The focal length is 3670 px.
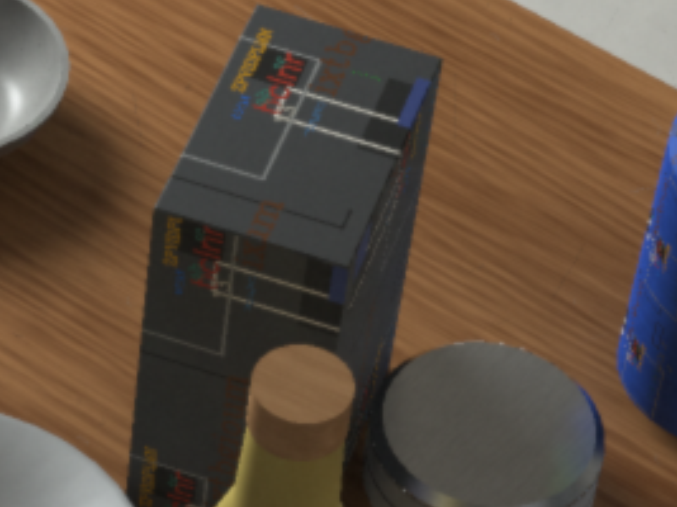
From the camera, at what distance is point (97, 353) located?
136.5 centimetres

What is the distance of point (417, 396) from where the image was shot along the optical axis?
1.32m

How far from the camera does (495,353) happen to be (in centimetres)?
133.9

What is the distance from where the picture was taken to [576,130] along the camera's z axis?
1472mm

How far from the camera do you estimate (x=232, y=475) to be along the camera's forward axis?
4.196ft

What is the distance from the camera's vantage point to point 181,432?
1.27 meters

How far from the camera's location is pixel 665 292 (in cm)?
132.1

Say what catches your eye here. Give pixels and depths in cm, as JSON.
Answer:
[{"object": "box", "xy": [275, 247], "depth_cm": 119.2}, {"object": "can", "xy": [483, 455], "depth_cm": 130.5}]
